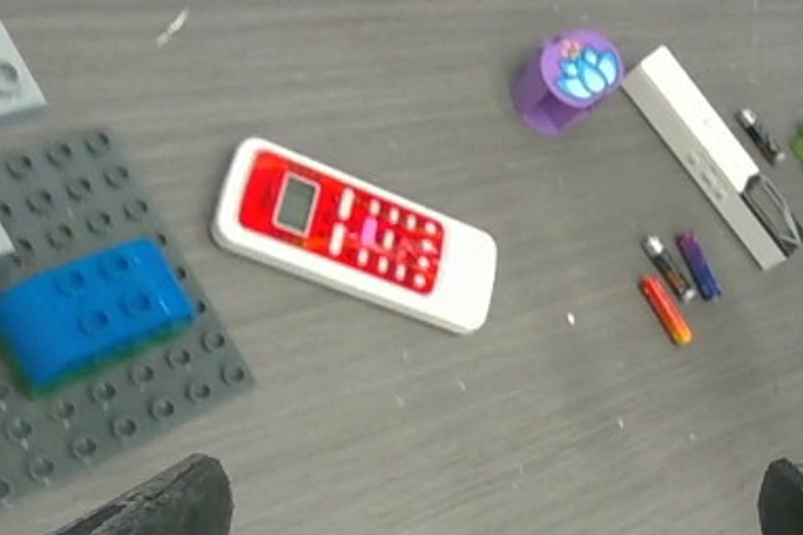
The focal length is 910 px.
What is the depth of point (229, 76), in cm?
42.8
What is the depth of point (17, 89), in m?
0.230
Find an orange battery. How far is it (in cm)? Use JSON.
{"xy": [653, 286], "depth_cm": 52.2}
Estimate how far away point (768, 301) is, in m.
0.580
